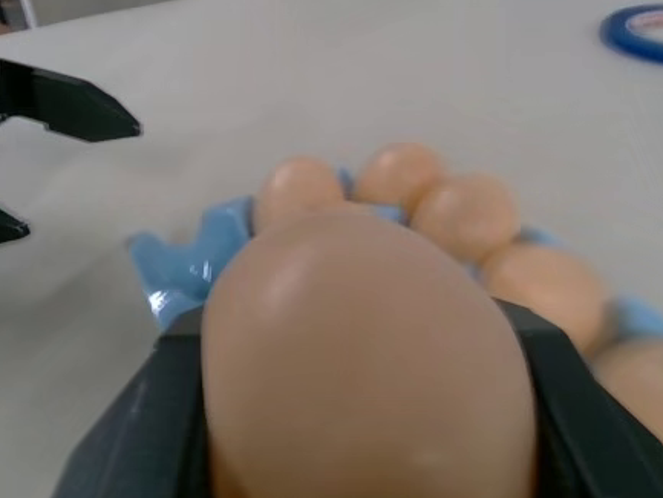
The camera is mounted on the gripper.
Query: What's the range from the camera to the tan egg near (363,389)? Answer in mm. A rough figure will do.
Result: 60 mm.
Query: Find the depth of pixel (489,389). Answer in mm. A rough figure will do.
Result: 64 mm.
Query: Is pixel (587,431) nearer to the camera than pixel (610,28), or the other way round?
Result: Pixel (587,431).
